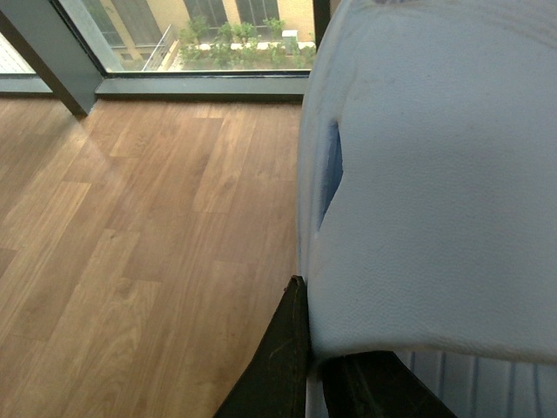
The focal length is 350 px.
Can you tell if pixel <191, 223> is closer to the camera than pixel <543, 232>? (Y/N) N
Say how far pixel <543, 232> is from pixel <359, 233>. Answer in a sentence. It comes to 33 millimeters.
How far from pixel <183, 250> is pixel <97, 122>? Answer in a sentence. My estimate is 599 millimeters.
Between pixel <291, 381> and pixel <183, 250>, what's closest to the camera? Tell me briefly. Pixel <291, 381>, by the look of it.
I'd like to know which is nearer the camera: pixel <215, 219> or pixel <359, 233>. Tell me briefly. Pixel <359, 233>.
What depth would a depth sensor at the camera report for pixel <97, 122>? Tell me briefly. Estimated at 1087 millimeters.
